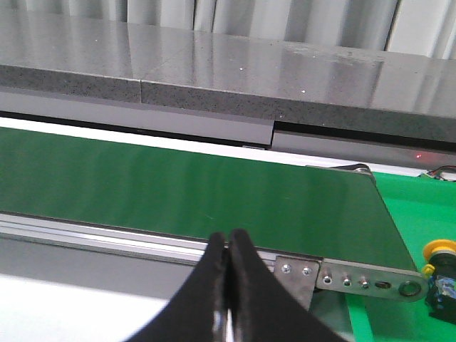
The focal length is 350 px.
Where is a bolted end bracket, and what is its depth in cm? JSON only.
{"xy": [356, 280], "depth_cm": 27.0}
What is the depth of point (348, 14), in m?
1.008
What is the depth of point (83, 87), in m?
0.572
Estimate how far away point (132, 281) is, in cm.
32.8
